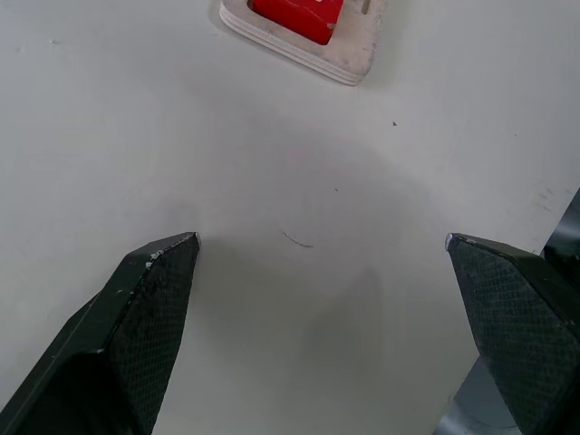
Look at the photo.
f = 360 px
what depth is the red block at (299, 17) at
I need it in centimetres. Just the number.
12.4

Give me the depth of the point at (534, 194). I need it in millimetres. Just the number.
146

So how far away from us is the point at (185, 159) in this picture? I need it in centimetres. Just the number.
10.9

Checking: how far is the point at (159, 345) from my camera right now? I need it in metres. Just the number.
0.072

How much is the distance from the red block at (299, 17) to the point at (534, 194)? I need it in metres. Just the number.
0.116

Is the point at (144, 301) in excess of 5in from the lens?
No

